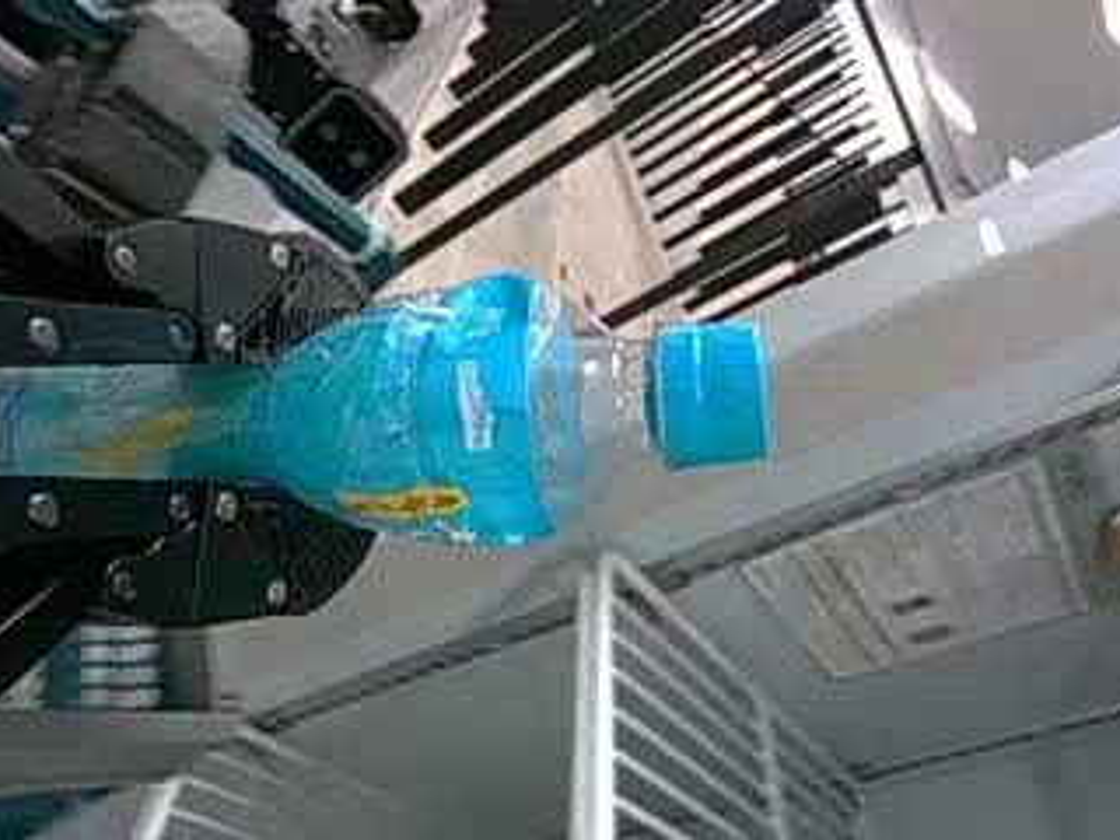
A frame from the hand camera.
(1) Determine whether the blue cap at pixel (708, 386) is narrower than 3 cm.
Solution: yep
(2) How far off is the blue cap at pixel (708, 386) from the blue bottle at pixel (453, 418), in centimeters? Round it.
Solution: about 4 cm
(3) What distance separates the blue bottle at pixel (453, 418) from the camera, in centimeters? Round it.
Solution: about 11 cm
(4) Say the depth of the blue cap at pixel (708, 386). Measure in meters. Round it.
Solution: about 0.11 m
